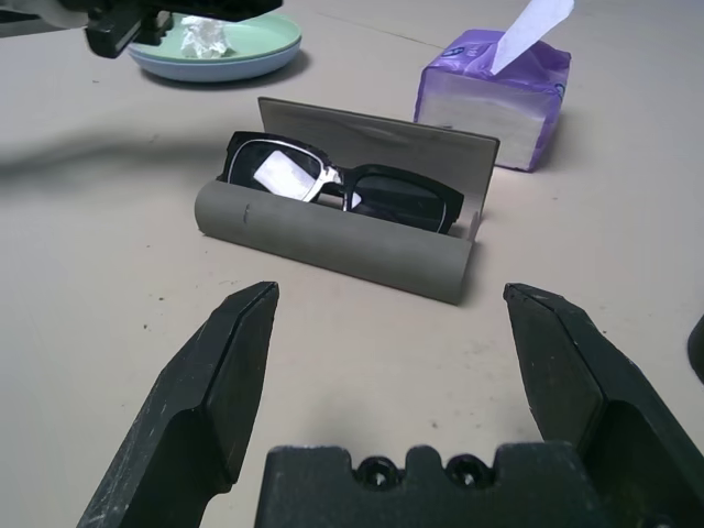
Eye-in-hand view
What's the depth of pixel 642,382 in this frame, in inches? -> The camera sees pixel 642,382 at a depth of 3.1 in.
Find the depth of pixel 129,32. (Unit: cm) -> Pixel 129,32 appears at a camera distance of 23.5 cm.
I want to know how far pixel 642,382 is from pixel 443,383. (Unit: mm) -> The segment joining pixel 642,382 and pixel 443,383 has a length of 104 mm.
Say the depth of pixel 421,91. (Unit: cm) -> In this image, the depth of pixel 421,91 is roughly 32.0 cm.
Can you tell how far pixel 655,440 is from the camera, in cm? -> In camera coordinates, pixel 655,440 has a depth of 6.9 cm.
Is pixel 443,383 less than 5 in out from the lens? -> no
